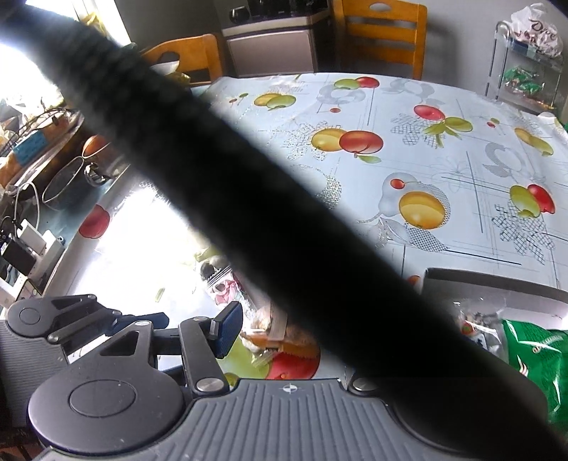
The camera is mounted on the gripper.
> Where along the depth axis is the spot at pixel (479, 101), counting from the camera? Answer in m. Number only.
0.373
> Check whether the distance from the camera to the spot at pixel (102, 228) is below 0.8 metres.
yes
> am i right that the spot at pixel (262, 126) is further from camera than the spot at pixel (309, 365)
yes
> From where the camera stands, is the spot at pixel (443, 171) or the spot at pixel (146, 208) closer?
spot at pixel (443, 171)
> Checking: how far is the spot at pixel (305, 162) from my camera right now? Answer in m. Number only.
0.335
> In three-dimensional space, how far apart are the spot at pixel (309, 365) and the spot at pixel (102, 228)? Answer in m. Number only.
0.349
